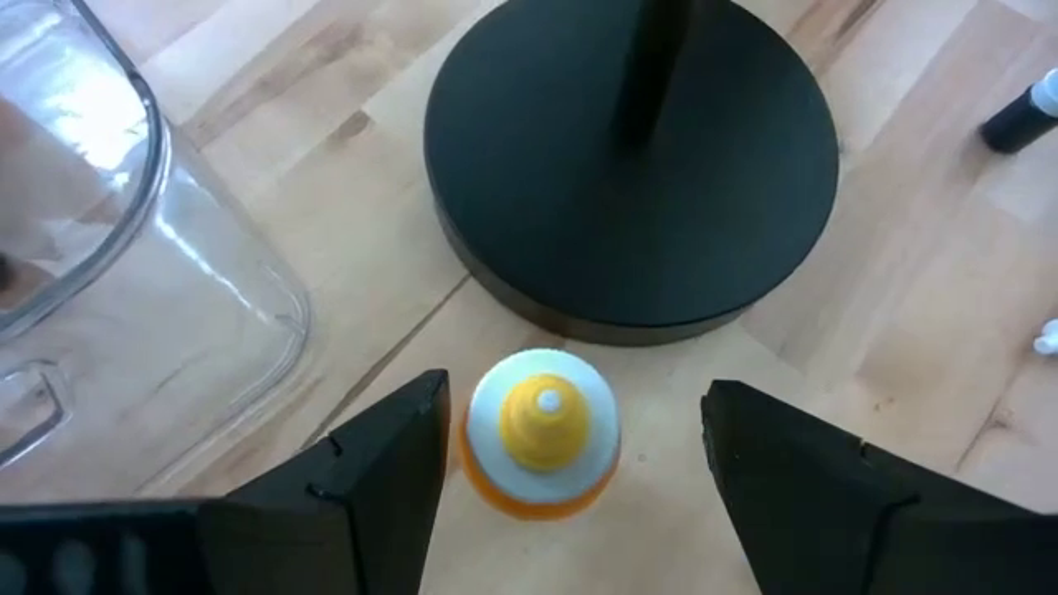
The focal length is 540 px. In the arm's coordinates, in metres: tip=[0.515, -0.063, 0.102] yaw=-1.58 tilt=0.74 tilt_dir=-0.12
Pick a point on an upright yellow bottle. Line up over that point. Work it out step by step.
Upright yellow bottle: pixel (541, 432)
Going straight down, the gripper lands at: (582, 396)
Error right in the image ≈ -0.011 m
Error up in the image ≈ -0.010 m
Image right, in the arm's axes = (cos(yaw), sin(yaw)) = (cos(-1.58), sin(-1.58)) = (-0.009, -1.000)
Image up, in the arm's axes = (-sin(yaw), cos(yaw)) = (1.000, -0.009)
Move = error right · image right + error up · image up = -0.011 · (-0.009, -1.000) + (-0.010) · (1.000, -0.009) = (-0.010, 0.011) m
New position = tip + move = (0.515, -0.063) + (-0.010, 0.011) = (0.505, -0.052) m
Length of the move = √((-0.010)² + 0.011²) = 0.015 m
Lined up before moving (within 0.02 m)? 0.015 < 0.02, so yes
